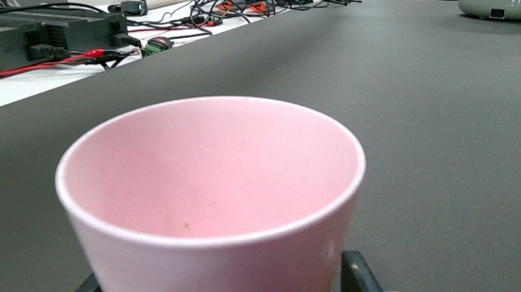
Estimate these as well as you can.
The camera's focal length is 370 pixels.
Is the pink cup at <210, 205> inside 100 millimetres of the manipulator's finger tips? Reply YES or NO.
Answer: YES.
